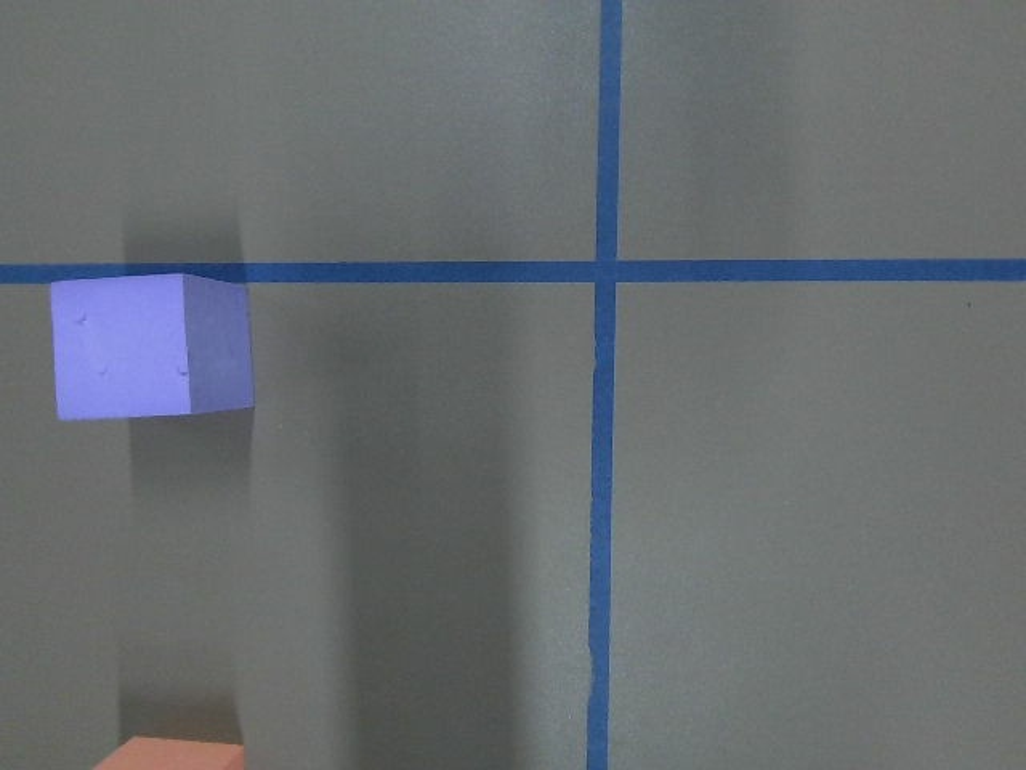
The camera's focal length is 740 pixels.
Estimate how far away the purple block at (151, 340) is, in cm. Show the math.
Real size ≈ 6.0 cm
Edge pixels: (148, 274), (155, 415)
Size in pixels = sqrt((155 - 148)^2 + (415 - 274)^2) = 141 px
Depth = focal length * real size / size in pixels = 740 * 6.0 / 141 = 31.5 cm
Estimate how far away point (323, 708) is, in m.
0.372
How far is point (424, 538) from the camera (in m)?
0.365
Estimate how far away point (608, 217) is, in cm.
35.2
